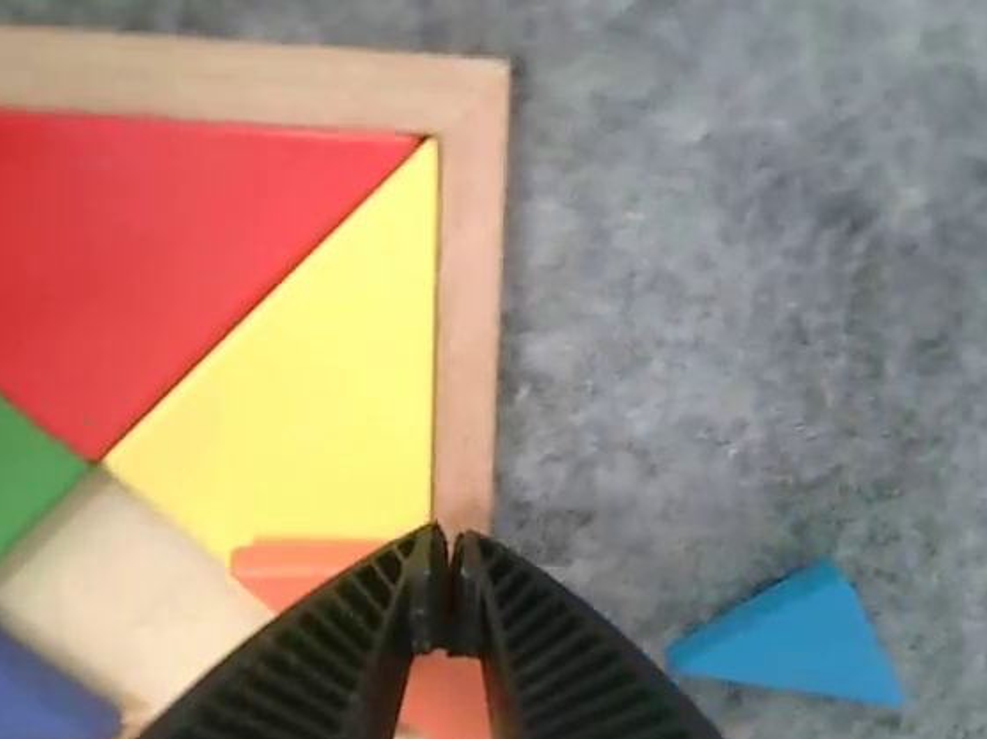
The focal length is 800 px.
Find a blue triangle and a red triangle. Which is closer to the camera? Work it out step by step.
Blue triangle: pixel (801, 637), depth ~ 14.5 cm
Red triangle: pixel (93, 248), depth ~ 12.0 cm
Comparison: 12.0 < 14.5
Answer: red triangle
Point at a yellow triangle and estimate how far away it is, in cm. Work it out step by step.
Pixel: (296, 433)
Edge pixels: (266, 300), (431, 468)
Apparent size = sqrt((431 - 266)**2 + (468 - 300)**2) = 235 px
Actual size ~ 3.8 cm
Distance from the camera = focal length * actual size / apparent size = 800 * 3.8 / 235 = 12.9 cm
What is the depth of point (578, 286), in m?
0.133
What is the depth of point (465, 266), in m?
0.127
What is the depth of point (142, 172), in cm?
11.8
